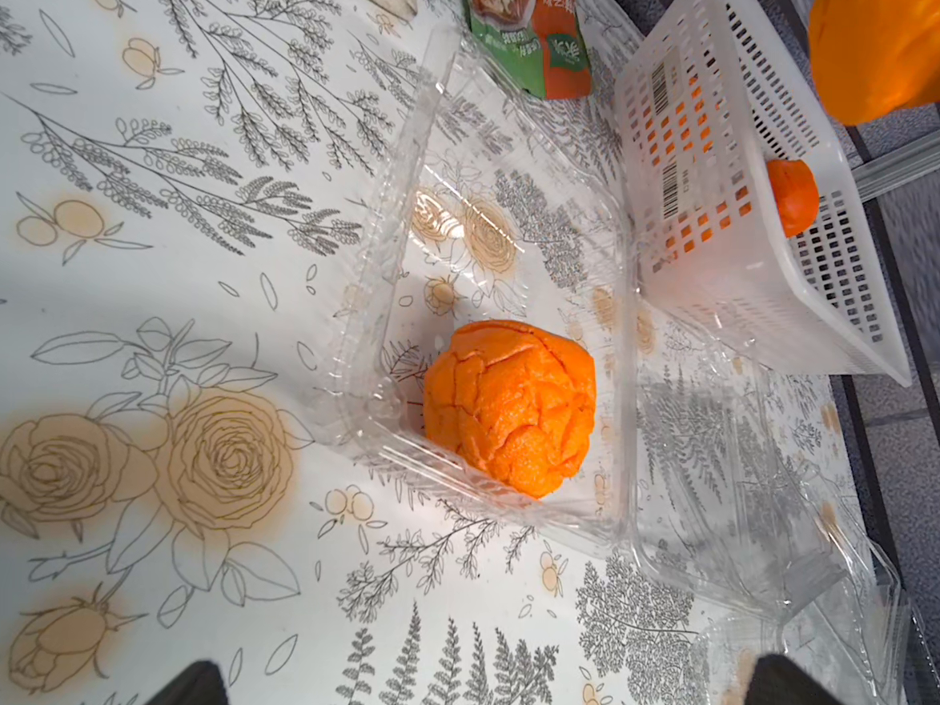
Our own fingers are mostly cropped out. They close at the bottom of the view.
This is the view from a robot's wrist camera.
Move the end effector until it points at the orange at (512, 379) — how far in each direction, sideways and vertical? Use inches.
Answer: 0.4 inches to the right and 0.1 inches up
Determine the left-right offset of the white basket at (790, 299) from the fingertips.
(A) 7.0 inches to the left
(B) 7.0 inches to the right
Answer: B
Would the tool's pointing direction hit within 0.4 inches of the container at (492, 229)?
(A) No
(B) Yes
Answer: A
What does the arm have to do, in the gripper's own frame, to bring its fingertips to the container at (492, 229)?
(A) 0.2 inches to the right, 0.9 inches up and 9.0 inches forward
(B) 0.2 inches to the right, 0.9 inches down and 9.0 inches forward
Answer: A
